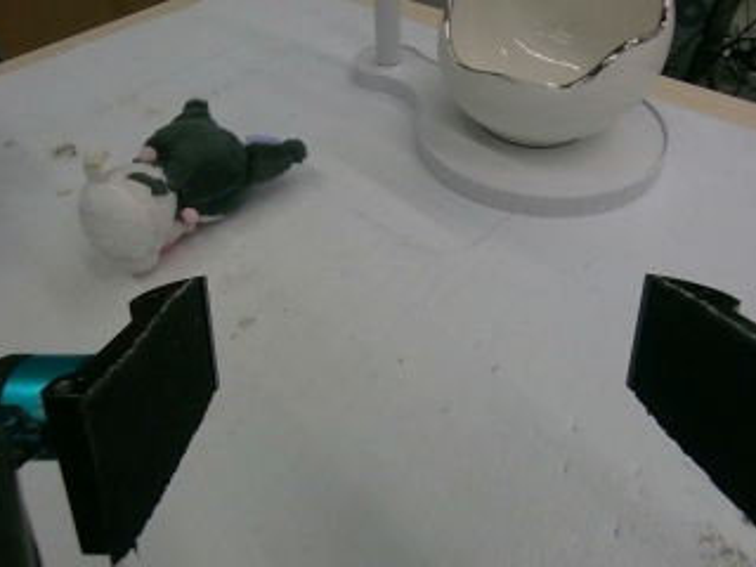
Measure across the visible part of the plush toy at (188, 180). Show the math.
Actual size ≈ 5.7 cm
Edge pixels: (154, 132), (214, 217)
Size in pixels = √((214 - 154)² + (217 - 132)²) = 104 px
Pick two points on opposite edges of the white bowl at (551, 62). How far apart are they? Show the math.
Actual size ≈ 12.1 cm
Edge pixels: (442, 73), (657, 73)
Size in pixels = 657 - 442 = 215 px
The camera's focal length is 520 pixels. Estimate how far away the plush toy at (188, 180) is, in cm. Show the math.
Distance from the camera = focal length · actual size / size in pixels = 520 · 5.7 / 104 = 28.5 cm
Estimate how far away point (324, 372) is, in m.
0.239
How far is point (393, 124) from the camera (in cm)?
38.0
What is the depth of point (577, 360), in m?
0.234
